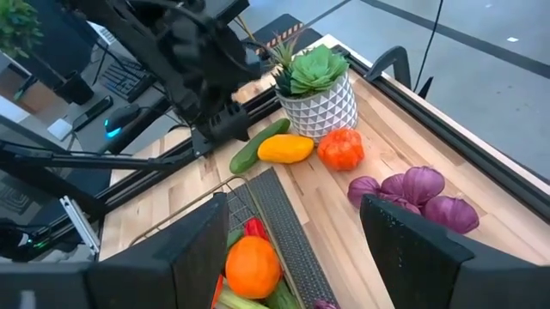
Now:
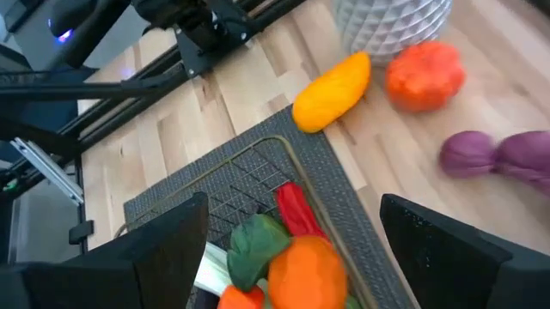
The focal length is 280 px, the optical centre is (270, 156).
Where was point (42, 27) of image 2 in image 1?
[98, 127]
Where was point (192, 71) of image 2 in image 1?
[198, 152]
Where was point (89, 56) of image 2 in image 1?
[126, 147]
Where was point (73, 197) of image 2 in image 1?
[92, 247]
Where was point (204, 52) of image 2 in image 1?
[208, 141]
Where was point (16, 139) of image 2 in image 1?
[65, 197]
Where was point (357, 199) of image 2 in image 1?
[302, 231]
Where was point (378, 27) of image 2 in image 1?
[308, 120]
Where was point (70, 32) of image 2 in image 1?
[119, 129]
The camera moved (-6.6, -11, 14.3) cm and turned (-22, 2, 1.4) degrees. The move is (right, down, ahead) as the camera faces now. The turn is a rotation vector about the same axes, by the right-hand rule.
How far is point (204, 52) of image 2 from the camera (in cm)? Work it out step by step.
In image 1: (208, 141)
Lens distortion: small
Corrected for the turn = (208, 141) rotated by (22, -2, -1.4) degrees = (189, 26)
Parallax in y = 26 − 52 = -26 px
Pixels from centre = 26 − 156 = -130 px
Depth = (focal length × move down − pixels from centre × move ahead) / parallax = (280 × (-11) − (-130) × 14.3) / (-26) = (-3080 − (-1859)) / (-26) = -1221 / (-26) = 47.0 cm
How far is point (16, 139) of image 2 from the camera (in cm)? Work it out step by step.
In image 1: (65, 197)
Lens distortion: small
Corrected for the turn = (65, 197) rotated by (22, -2, -1.4) degrees = (46, 93)
Parallax in y = 93 − 139 = -46 px
Pixels from centre = 93 − 156 = -63 px
Depth = (focal length × move down − pixels from centre × move ahead) / parallax = (280 × (-11) − (-63) × 14.3) / (-46) = (-3080 − (-900.9)) / (-46) = -2179.1 / (-46) = 47.4 cm
